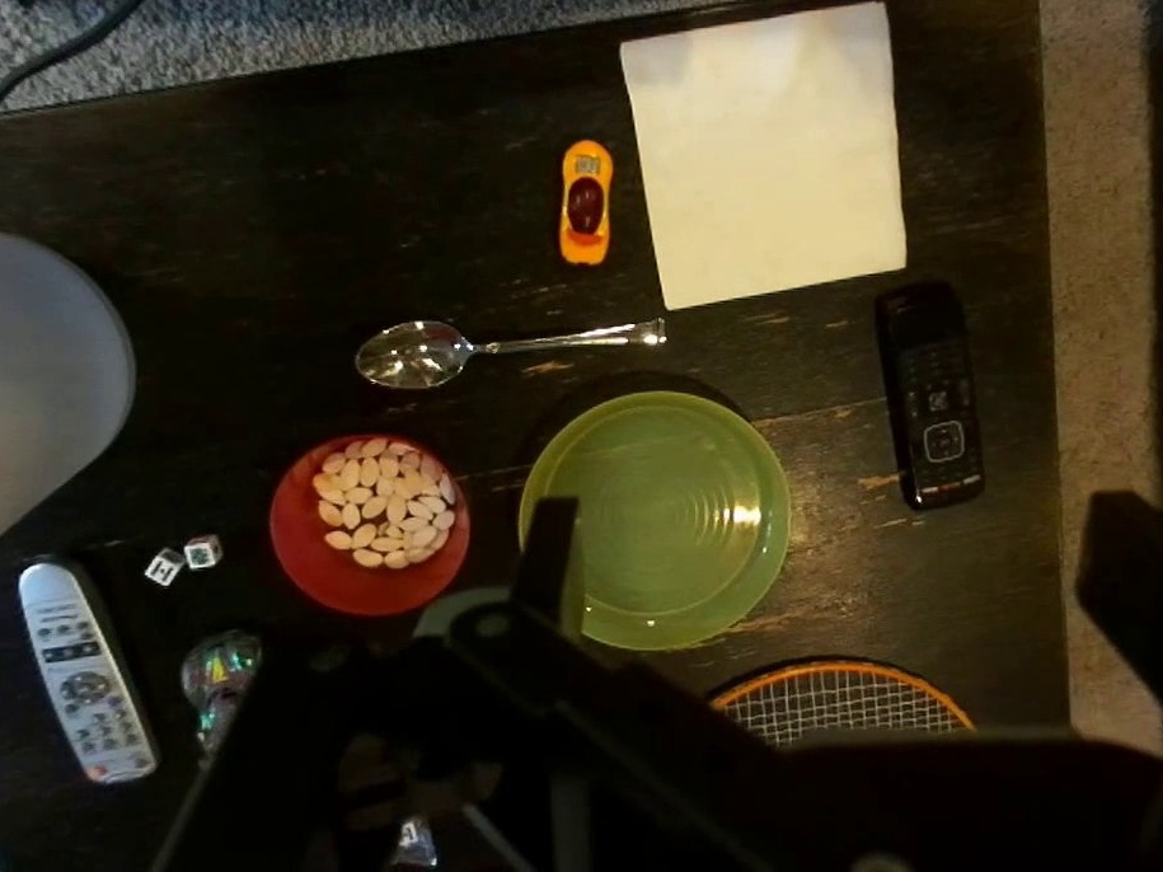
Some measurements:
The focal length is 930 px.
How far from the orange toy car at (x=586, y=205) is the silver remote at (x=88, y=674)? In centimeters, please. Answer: 45.3
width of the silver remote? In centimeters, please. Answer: 5.4
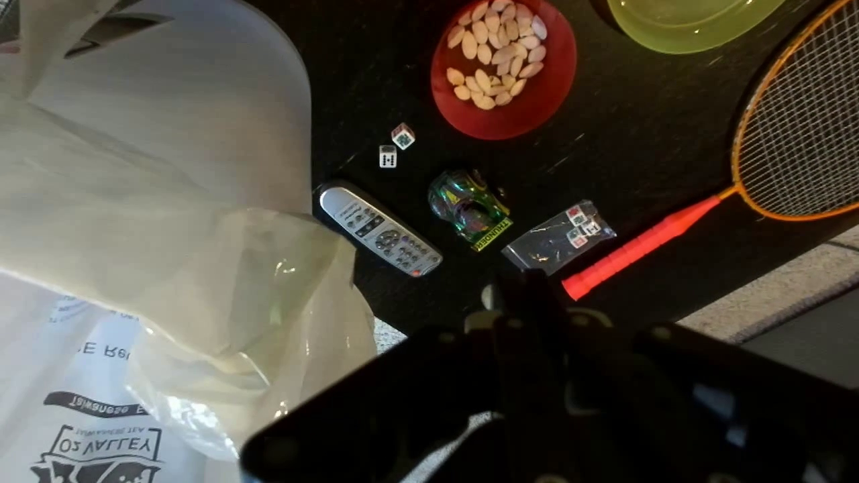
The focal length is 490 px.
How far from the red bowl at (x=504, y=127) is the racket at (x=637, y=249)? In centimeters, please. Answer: 25.9
